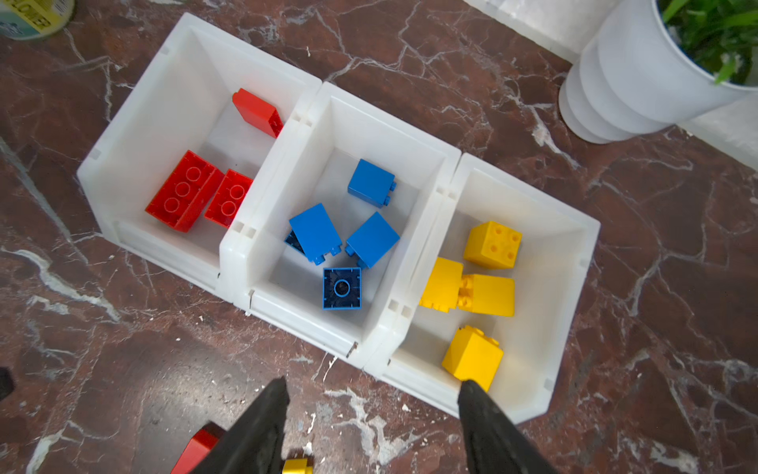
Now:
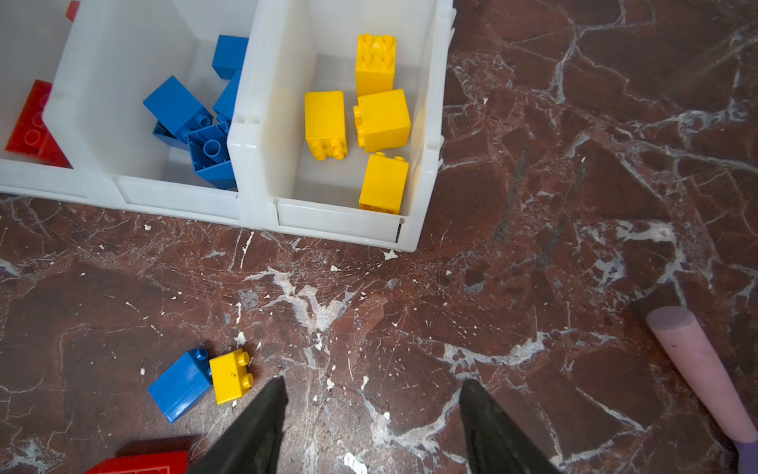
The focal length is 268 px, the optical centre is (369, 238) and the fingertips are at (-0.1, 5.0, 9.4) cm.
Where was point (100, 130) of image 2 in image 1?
[257, 254]
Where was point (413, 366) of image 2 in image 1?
out of view
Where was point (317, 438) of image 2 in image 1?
out of view
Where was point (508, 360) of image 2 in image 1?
out of view
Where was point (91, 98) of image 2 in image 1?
[264, 232]
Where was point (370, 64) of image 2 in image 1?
[497, 255]
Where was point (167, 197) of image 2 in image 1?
[288, 317]
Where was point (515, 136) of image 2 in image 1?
[588, 334]
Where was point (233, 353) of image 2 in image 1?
[302, 463]
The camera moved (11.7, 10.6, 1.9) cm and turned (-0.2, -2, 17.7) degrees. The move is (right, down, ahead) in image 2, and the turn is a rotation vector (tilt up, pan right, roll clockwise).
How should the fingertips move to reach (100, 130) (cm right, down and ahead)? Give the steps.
In image 1: (257, 254)
Lens distortion: small
With the camera's turn undone = (257, 254) rotated by (0.2, 2, -17.7) degrees = (278, 284)
Shift in x = 278 − 100 = 178 px
Pixels from centre = 278 − 369 = -91 px
Depth = (focal length × move right − pixels from centre × move ahead) / shift = (268 × 11.7 − (-91) × 1.9) / 178 = (3135.6 − (-172.9)) / 178 = 3308.5 / 178 = 18.6 cm
Right of the camera ≈ -18.7 cm
Down from the camera ≈ -7.1 cm
Offset = (right, down, depth) − fingertips = (-18.7, -7.1, 18.6) − (-0.1, 5.0, 9.4) = (-18.6, -12.1, 9.2) cm
Between the fingers? no
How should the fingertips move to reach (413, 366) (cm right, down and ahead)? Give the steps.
In image 1: out of view, so can't triangulate
Estimated depth ≈ 21.9 cm
Right of the camera ≈ 3.6 cm
Down from the camera ≈ 9.8 cm
Offset = (right, down, depth) − fingertips = (3.6, 9.8, 21.9) − (-0.1, 5.0, 9.4) = (3.7, 4.8, 12.5) cm
Between the fingers? no
